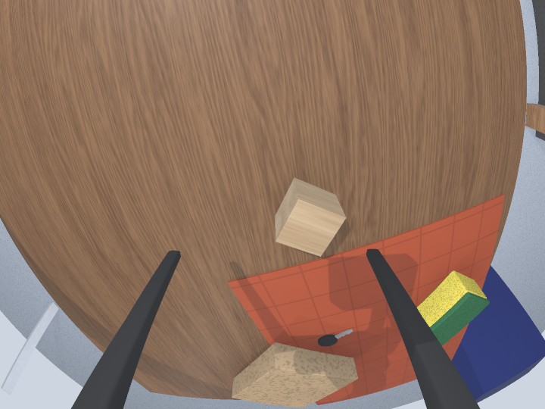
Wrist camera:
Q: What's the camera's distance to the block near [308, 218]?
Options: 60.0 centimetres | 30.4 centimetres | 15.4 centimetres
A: 15.4 centimetres
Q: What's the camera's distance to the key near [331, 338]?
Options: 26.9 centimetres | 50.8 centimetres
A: 26.9 centimetres
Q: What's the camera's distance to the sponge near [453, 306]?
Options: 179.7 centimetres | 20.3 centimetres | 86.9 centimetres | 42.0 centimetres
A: 20.3 centimetres
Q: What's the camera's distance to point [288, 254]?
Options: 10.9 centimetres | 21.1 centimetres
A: 21.1 centimetres
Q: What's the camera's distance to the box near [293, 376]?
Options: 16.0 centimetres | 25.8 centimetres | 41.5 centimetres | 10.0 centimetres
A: 25.8 centimetres
